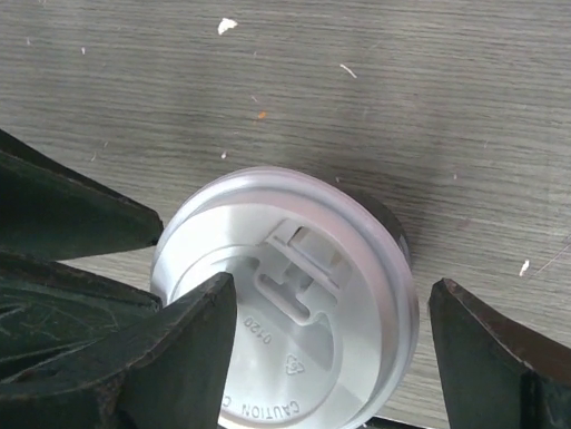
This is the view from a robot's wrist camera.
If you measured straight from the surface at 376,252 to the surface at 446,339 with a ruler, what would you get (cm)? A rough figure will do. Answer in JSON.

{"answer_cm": 3}

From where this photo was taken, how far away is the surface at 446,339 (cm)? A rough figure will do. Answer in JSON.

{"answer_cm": 12}

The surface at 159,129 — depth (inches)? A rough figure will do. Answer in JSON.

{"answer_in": 10}

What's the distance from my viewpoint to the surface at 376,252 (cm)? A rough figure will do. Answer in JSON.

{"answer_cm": 14}

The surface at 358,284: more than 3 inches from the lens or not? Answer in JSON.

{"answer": true}

